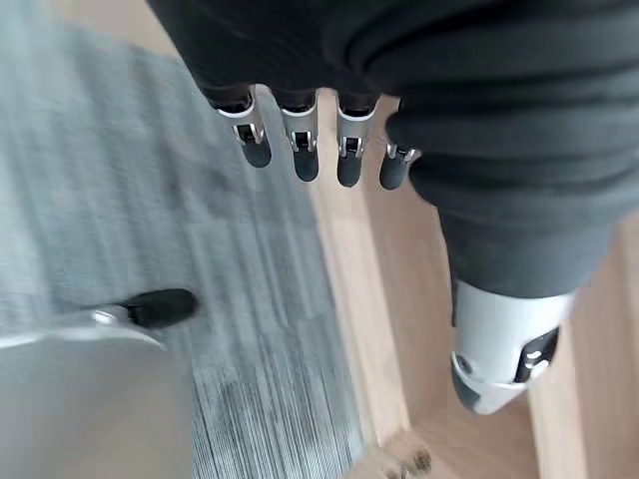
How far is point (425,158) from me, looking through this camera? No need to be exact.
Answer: Roughly 6 cm.
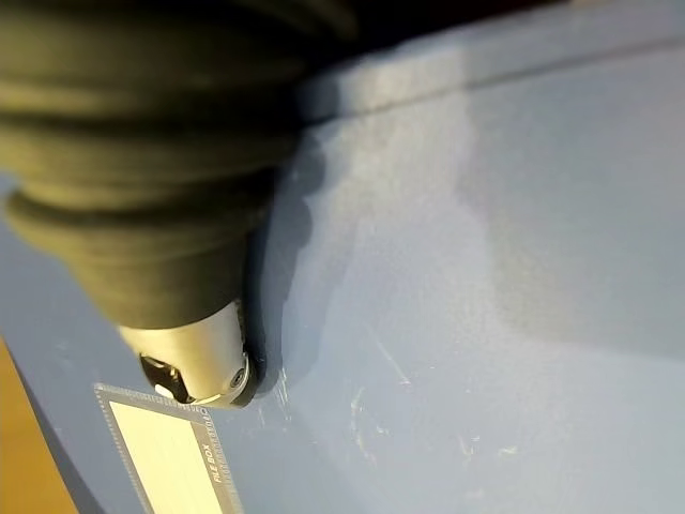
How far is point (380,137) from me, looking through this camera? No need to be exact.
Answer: Roughly 7 cm.
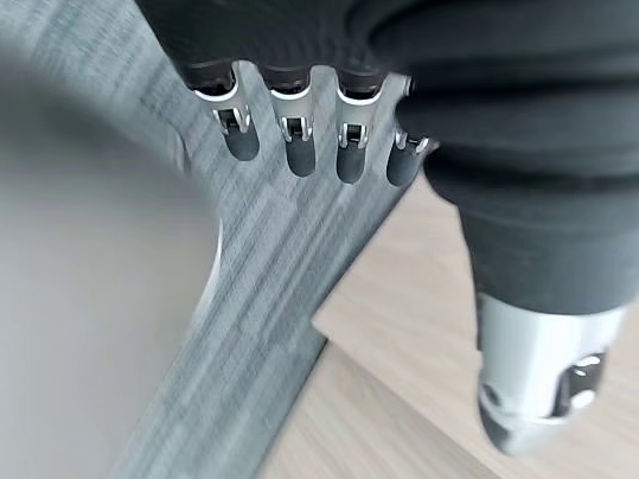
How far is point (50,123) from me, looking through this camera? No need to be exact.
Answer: Roughly 17 cm.
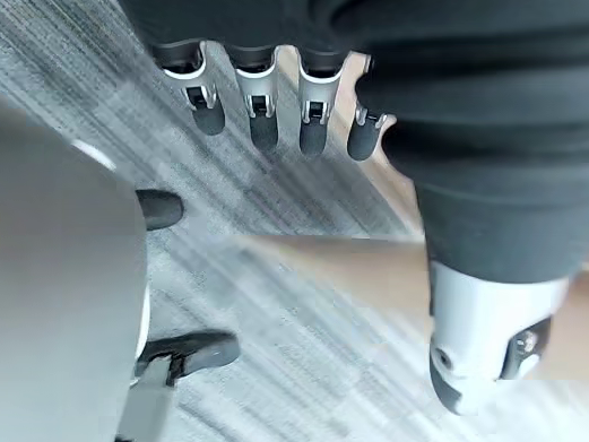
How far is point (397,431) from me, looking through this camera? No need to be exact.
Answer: Roughly 79 cm.
